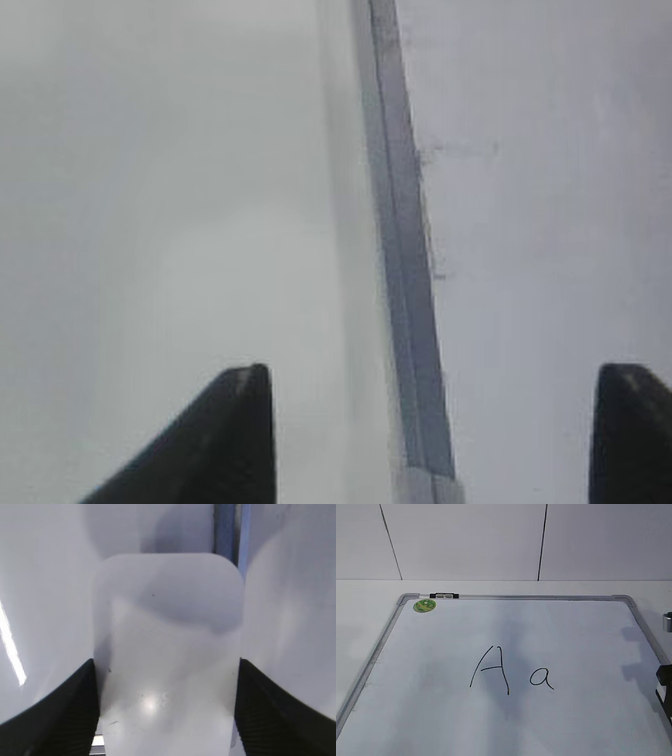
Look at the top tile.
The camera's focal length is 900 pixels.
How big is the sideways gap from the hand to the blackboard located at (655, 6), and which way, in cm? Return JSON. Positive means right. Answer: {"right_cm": 10.1}
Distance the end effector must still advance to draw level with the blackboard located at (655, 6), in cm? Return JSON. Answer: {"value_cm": 29.9}
